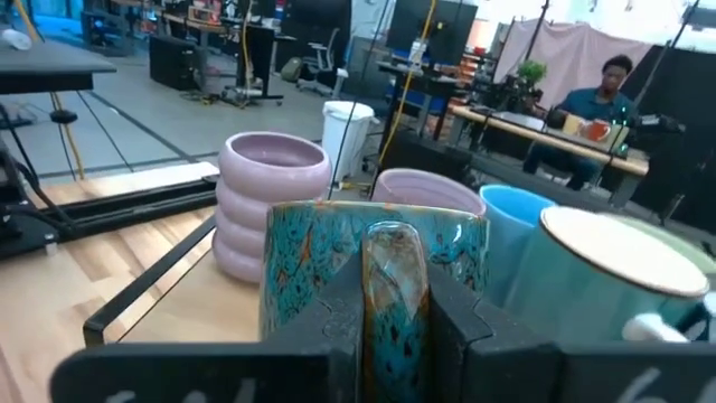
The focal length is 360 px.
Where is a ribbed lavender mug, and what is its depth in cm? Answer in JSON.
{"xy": [406, 186], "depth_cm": 30.0}
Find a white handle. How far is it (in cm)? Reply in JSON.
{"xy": [644, 328], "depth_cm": 19.2}
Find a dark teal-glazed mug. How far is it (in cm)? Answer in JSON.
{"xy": [317, 228], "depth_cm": 11.2}
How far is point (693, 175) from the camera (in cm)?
341.2
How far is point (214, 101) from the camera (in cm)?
454.6
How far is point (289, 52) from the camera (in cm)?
539.9
